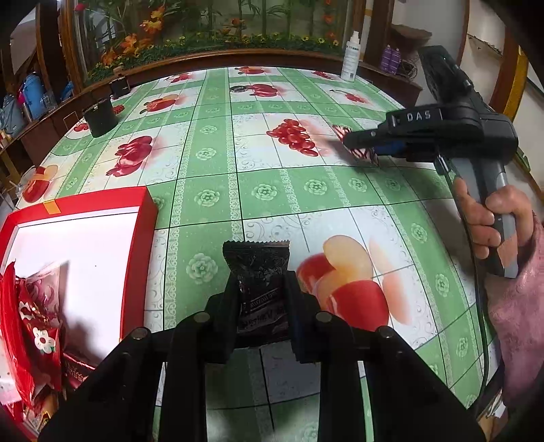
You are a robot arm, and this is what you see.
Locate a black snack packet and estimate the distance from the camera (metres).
x=260, y=272, 0.107 m
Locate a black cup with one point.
x=100, y=116
